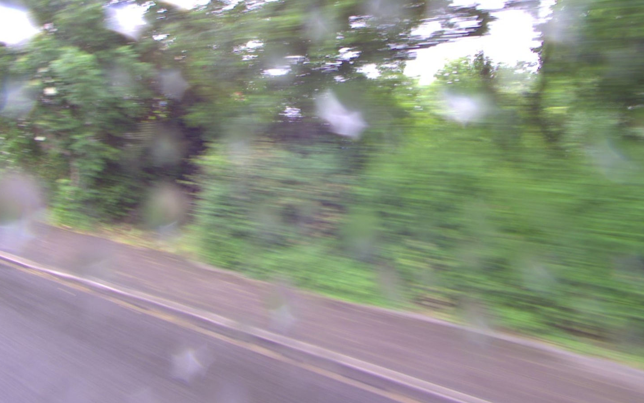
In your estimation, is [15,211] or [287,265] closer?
[287,265]

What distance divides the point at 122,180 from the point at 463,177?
9.29m

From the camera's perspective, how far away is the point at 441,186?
578 centimetres

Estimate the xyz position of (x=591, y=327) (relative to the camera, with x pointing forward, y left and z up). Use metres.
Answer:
(5.23, -3.17, -1.42)

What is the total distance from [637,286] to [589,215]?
850 mm

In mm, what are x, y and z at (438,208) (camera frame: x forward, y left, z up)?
(5762, -1518, -88)

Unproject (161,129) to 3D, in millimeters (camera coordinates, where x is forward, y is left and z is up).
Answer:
(14141, 5198, 2224)

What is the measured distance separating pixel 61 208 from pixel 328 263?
765 cm

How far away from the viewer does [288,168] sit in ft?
24.0

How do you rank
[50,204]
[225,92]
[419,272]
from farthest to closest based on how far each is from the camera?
[225,92] > [50,204] > [419,272]

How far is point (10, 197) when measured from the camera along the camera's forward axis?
10.9 meters

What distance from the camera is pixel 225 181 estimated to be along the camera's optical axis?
739 centimetres

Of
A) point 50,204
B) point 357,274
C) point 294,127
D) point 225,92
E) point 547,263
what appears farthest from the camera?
point 225,92

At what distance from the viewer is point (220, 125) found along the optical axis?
9.94m

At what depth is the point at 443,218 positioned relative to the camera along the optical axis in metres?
5.65

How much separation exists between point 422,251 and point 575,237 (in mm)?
1809

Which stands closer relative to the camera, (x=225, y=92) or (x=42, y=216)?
(x=42, y=216)

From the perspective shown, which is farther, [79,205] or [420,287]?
[79,205]

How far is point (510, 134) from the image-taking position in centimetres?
684

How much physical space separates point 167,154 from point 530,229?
36.1ft

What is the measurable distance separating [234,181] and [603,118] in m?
5.55

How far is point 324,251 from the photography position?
688cm

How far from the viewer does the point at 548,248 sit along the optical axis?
5.27m
